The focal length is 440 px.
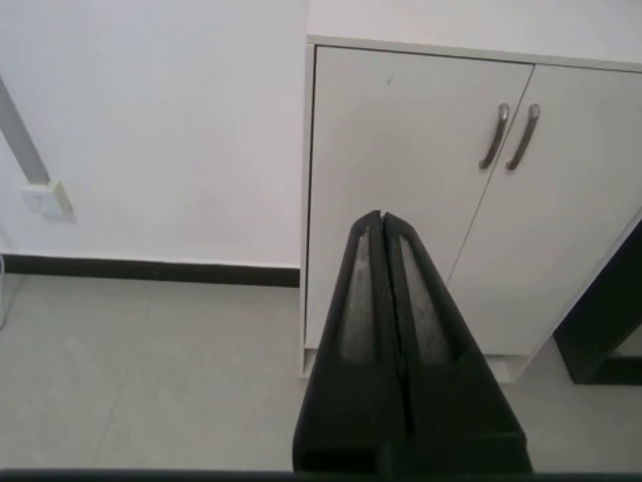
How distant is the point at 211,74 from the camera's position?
859mm

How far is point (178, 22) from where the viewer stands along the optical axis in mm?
796

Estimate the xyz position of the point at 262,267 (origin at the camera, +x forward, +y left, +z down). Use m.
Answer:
(1.252, 0.164, 0.074)

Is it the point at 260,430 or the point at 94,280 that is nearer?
the point at 260,430

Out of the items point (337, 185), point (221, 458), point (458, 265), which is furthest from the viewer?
point (221, 458)

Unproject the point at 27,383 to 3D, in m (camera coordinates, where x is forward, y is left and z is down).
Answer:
(1.075, 0.702, 0.342)

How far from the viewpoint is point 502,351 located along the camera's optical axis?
1.023 m

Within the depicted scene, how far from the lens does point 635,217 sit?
69.6cm

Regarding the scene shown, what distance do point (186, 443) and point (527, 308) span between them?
2.646 feet

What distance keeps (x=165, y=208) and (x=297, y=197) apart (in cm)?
33.6

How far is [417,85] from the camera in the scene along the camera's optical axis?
0.540m

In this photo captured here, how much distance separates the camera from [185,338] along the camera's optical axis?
1.174 meters

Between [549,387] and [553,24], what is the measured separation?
93.2cm

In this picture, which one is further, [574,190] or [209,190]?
[209,190]

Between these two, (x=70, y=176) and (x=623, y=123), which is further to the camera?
(x=70, y=176)

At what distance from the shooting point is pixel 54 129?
0.957m

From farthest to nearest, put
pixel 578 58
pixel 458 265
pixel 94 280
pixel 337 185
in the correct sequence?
pixel 94 280 → pixel 458 265 → pixel 337 185 → pixel 578 58

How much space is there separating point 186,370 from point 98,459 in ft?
0.847

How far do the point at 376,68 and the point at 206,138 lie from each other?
21.16 inches

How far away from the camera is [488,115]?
57.3cm

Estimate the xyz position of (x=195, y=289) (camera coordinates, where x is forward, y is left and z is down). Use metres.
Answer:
(1.276, 0.358, 0.140)

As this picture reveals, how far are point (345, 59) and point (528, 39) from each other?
0.242 meters

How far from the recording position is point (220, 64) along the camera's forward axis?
0.846 meters
